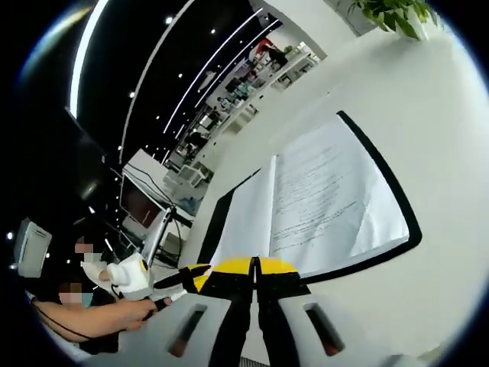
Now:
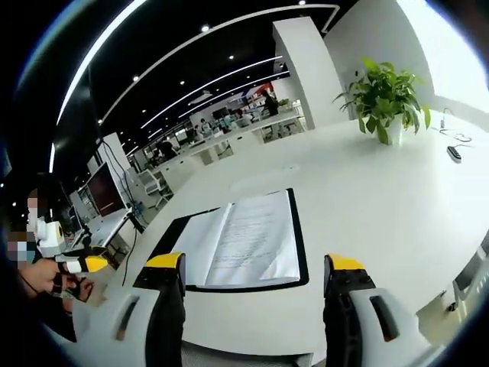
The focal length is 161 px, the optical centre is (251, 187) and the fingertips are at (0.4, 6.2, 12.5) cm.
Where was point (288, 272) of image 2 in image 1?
[393, 231]
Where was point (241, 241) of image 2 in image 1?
[302, 200]
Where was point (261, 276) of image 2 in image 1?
[353, 248]
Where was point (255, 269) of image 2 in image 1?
[338, 237]
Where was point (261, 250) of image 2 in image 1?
[338, 203]
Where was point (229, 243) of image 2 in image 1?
[287, 207]
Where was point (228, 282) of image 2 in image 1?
[301, 268]
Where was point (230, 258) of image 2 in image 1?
[295, 230]
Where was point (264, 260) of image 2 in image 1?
[348, 218]
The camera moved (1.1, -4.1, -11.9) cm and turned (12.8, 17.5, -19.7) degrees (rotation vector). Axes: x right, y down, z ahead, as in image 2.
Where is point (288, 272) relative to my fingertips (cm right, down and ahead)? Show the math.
Match in image 1: (393, 231)
Lens distortion: too large to triangulate
Estimated depth ≈ 23.8 cm
Right of the camera ≈ 6.3 cm
Down from the camera ≈ 14.3 cm
From the fingertips = (right, down, depth) - fingertips = (6.3, 14.3, 23.8) - (0.4, 6.2, 12.5) = (5.9, 8.1, 11.3) cm
Between the fingers? no
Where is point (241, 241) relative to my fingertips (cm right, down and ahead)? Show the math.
Match in image 1: (302, 200)
Lens distortion: small
With the camera's turn undone = (302, 200) rotated by (-12.8, -17.5, 19.7) degrees = (240, 244)
Shift in y = 244 - 241 = 3 px, too small to triangulate
Estimated depth ≈ 35.4 cm
Right of the camera ≈ -2.3 cm
Down from the camera ≈ 12.6 cm
From the fingertips = (right, down, depth) - fingertips = (-2.3, 12.6, 35.4) - (0.4, 6.2, 12.5) = (-2.7, 6.4, 22.9) cm
Between the fingers? no
